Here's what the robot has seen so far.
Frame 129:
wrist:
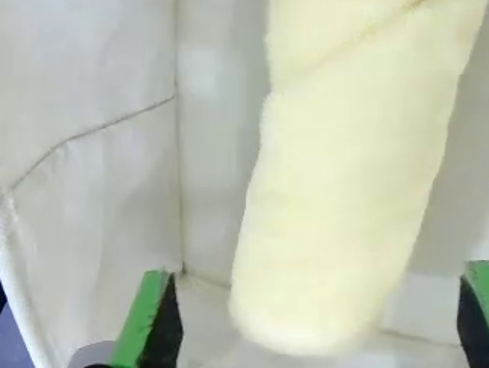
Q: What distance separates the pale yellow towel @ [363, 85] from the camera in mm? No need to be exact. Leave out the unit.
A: 178
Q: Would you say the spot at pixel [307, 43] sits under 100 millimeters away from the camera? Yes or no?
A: no
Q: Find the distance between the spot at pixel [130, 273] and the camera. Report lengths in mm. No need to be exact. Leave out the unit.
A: 303
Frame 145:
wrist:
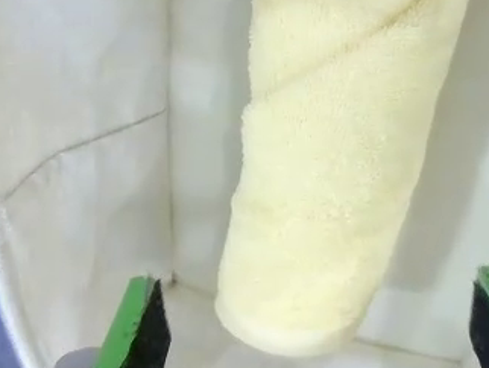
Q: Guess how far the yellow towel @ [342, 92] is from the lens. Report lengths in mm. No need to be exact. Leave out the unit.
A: 187
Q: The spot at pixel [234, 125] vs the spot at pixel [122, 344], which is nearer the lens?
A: spot at pixel [122, 344]
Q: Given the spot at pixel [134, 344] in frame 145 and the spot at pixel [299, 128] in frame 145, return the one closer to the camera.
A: spot at pixel [134, 344] in frame 145
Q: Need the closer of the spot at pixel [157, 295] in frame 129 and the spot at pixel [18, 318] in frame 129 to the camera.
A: spot at pixel [157, 295] in frame 129
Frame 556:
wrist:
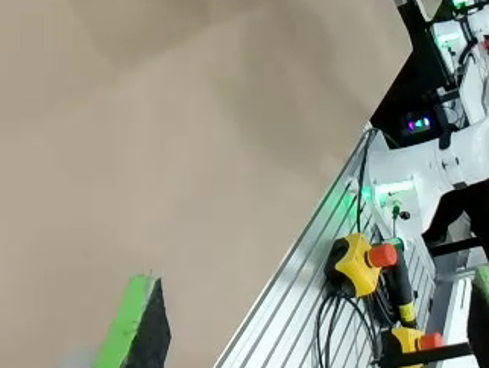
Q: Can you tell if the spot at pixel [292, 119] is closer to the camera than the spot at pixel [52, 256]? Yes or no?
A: no
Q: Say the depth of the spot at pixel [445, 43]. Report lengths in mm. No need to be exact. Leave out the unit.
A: 2006
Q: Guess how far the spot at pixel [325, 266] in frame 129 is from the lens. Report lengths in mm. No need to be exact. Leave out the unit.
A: 222
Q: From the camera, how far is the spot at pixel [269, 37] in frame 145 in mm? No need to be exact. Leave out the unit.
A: 187
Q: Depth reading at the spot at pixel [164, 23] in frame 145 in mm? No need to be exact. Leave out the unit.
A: 253
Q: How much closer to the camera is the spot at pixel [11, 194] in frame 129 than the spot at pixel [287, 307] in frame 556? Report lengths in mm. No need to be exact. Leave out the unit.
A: 567
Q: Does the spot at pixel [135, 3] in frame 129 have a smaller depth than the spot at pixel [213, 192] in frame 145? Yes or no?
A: yes
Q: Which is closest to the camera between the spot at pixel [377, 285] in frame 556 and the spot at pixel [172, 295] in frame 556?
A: spot at pixel [172, 295] in frame 556
